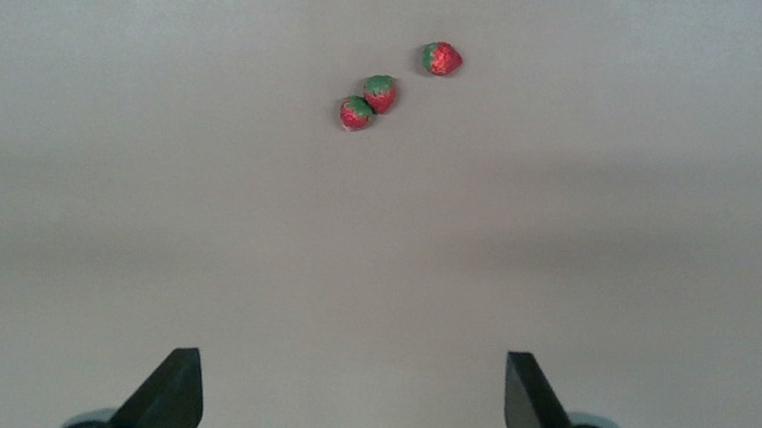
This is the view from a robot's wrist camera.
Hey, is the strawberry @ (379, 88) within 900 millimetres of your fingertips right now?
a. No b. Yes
b
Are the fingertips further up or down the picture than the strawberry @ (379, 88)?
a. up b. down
b
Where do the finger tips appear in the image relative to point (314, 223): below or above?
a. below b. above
a
